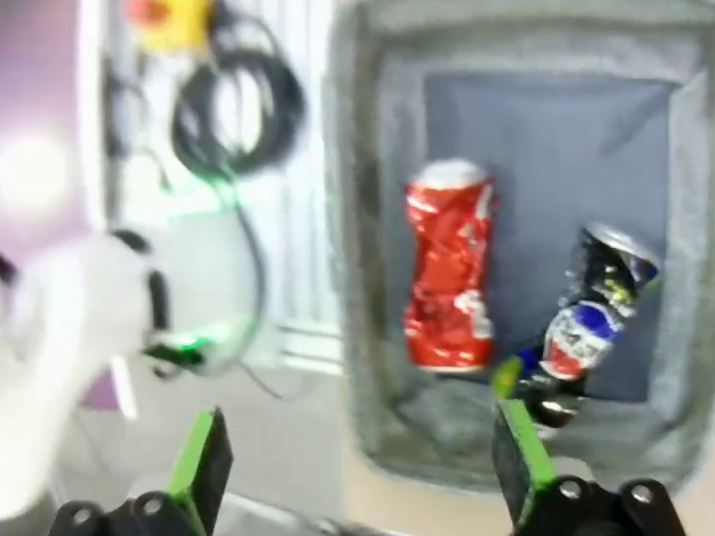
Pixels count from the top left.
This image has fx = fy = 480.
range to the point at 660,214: 10.1 inches
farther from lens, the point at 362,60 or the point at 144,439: The point at 144,439
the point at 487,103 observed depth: 11.3 inches
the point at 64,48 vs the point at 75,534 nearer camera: The point at 75,534
